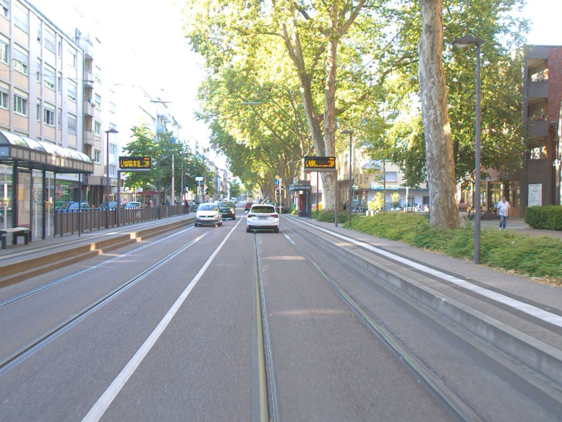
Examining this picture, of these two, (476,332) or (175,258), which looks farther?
(175,258)

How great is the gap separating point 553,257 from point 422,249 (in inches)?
233

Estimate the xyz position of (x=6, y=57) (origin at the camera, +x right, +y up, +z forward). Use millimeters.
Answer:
(-18148, 9619, 41028)

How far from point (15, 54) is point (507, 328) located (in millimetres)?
42293

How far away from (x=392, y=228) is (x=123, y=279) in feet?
38.7

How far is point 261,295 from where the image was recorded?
1083cm

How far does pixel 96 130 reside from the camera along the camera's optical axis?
6418cm

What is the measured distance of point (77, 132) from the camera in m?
56.9

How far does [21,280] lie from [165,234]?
61.2ft

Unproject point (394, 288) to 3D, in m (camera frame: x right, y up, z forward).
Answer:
(1.86, -1.21, 10.34)

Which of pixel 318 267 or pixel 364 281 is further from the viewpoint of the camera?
pixel 318 267

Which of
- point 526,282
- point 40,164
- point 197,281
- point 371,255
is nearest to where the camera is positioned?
point 526,282

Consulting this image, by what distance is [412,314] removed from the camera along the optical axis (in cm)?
868

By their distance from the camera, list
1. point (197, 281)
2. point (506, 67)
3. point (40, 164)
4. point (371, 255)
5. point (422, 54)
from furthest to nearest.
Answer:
1. point (506, 67)
2. point (422, 54)
3. point (40, 164)
4. point (371, 255)
5. point (197, 281)

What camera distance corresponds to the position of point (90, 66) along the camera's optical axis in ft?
203

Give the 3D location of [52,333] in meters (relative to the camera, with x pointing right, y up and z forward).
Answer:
(-2.75, -1.40, 7.53)

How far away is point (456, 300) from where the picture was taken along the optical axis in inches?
309

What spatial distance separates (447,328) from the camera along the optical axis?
7279 mm

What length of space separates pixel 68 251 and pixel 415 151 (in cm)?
3588

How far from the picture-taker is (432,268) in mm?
11684

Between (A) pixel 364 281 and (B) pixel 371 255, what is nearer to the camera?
(A) pixel 364 281

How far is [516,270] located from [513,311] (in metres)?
4.85

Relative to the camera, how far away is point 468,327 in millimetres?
7158
